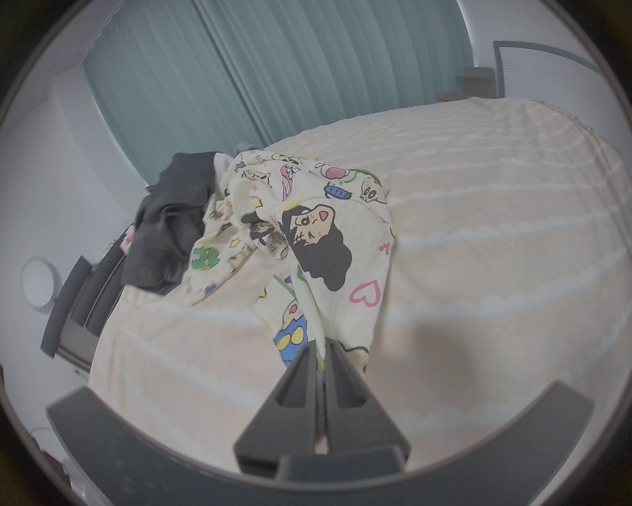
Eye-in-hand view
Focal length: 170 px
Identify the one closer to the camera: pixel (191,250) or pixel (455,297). pixel (455,297)
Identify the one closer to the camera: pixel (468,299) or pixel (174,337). pixel (468,299)
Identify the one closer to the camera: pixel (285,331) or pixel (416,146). pixel (285,331)
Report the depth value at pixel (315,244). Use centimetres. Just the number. 11.7
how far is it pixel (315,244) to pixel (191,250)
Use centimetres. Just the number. 26.1
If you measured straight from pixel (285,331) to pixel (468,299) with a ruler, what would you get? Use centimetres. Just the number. 14.5
